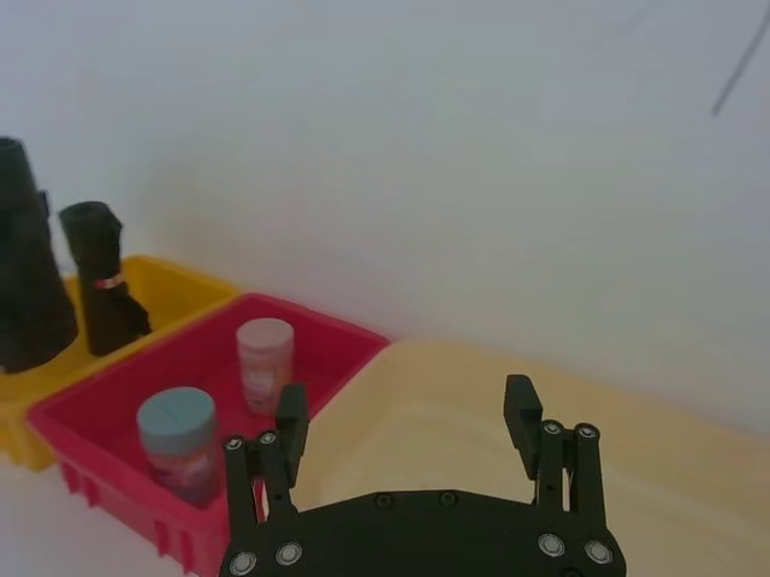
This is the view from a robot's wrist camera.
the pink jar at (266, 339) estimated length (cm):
8.9
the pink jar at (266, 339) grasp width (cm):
4.4
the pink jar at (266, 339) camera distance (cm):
41.8
